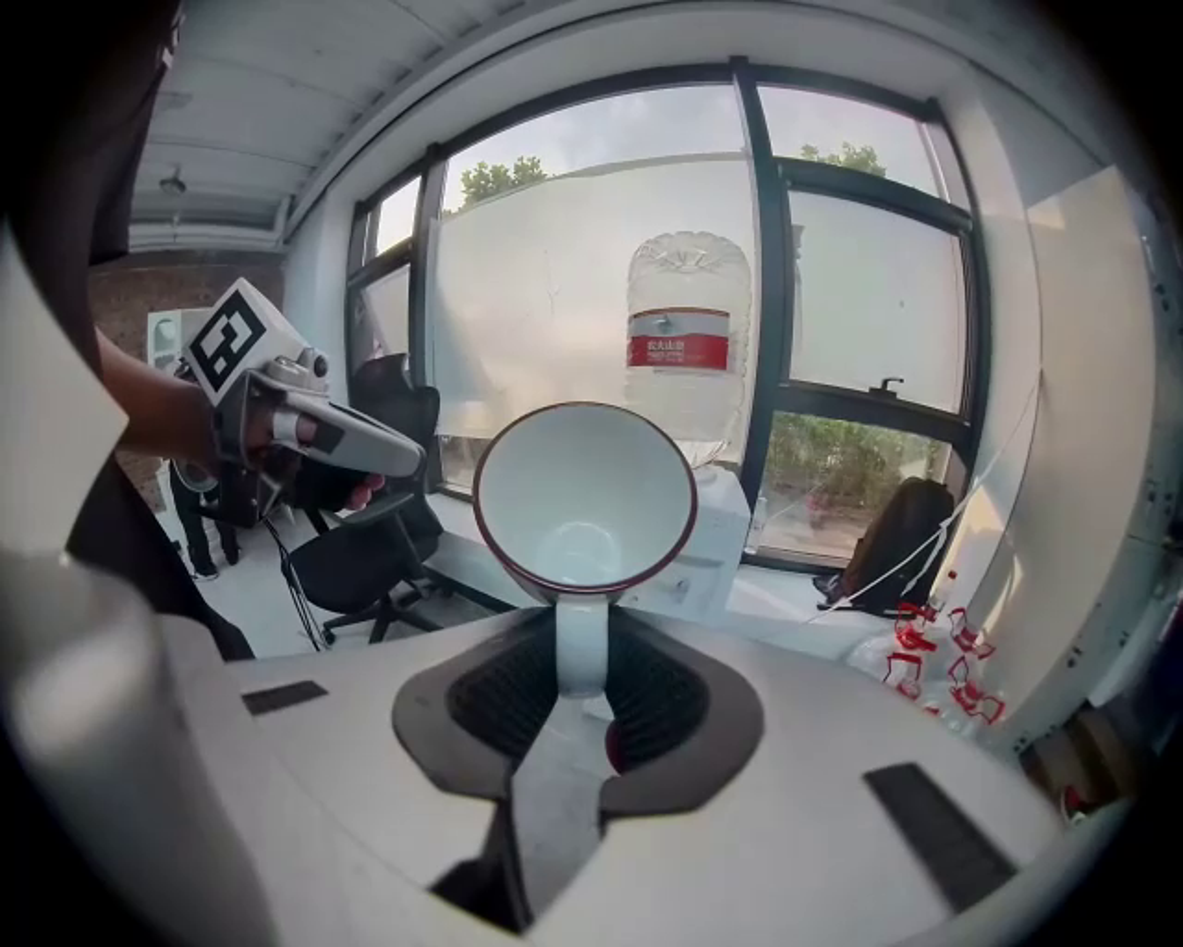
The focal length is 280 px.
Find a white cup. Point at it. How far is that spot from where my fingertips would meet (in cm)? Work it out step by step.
Where the fingertips would meet: pixel (573, 601), depth: about 10.7 cm
White cup: pixel (585, 494), depth: about 10.9 cm
Ahead = object depth - fingertip depth = 10.9 - 10.7 = 0.2 cm
Right of the fingertips: about 0.5 cm
Down from the fingertips: about -4.4 cm
Straight-line distance = sqrt(ahead^2 + right^2 + down^2) = sqrt(0.2^2 + 0.5^2 + (-4.4)^2) = 4.4 cm
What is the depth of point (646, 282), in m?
0.459
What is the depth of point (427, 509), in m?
1.014
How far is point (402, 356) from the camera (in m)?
0.920
